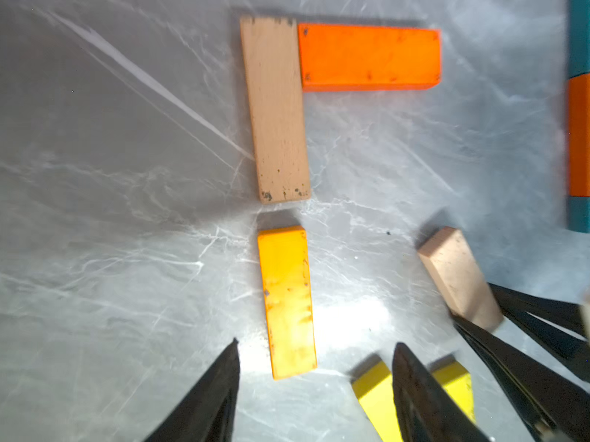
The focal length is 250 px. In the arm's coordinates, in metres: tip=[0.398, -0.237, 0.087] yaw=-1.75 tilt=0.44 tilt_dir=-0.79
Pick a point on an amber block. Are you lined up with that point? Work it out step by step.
Amber block: at (286, 302)
Spot straight below the gripper: (294, 296)
Error right in the picture ≈ -0.006 m
Error up in the picture ≈ -0.003 m
Picture right, in the arm's axes = (cos(yaw), sin(yaw)) = (cos(-1.75), sin(-1.75)) = (-0.178, -0.984)
Picture up, in the arm's axes = (-sin(yaw), cos(yaw)) = (0.984, -0.178)
Move = error right · picture right + error up · picture up = -0.006 · (-0.178, -0.984) + (-0.003) · (0.984, -0.178) = (-0.002, 0.006) m
Target = tip + move = (0.398, -0.237) + (-0.002, 0.006) = (0.396, -0.231) m
Length of the move = √((-0.002)² + 0.006²) = 0.006 m
Lined up (within 0.02 m)? 0.006 < 0.02, so yes
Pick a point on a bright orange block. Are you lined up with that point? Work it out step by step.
Bright orange block: at (369, 58)
Spot straight below the gripper: (294, 296)
Error right in the picture ≈ 0.045 m
Error up in the picture ≈ 0.130 m
Picture right, in the arm's axes = (cos(yaw), sin(yaw)) = (cos(-1.75), sin(-1.75)) = (-0.178, -0.984)
Picture up, in the arm's axes = (-sin(yaw), cos(yaw)) = (0.984, -0.178)
Move = error right · picture right + error up · picture up = 0.045 · (-0.178, -0.984) + 0.130 · (0.984, -0.178) = (0.120, -0.067) m
Target = tip + move = (0.398, -0.237) + (0.120, -0.067) = (0.518, -0.304) m
Length of the move = √(0.120² + (-0.067)²) = 0.137 m
Lined up (within 0.02 m)? 0.137 ≥ 0.02, so no
